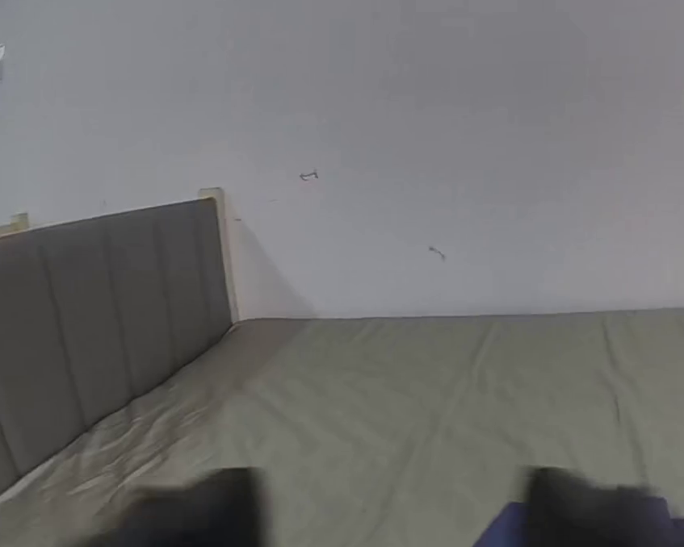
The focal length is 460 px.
how far is it point [673, 142] to point [632, 419]
In inches, please. Just the number.
Answer:
32.0
Guess how far point [544, 23] is from the lens. In inches, please. Just the number.
Answer:
38.5
Tell me the distance between point [224, 271] and point [648, 68]. In inches, please. Just the number.
Answer:
50.3
I need to know: is point [632, 419] nearer the camera than point [648, 68] is?
Answer:
Yes.
Tell me the distance from the viewpoint to point [224, 271]. In inches, please. Just the number.
Answer:
49.5
How much distance separates the camera from point [673, 142]? In inches, please. Just the number.
Answer:
37.7
Distance, point [316, 95] to point [544, 23]? In inches, please. Just the number.
Answer:
24.8
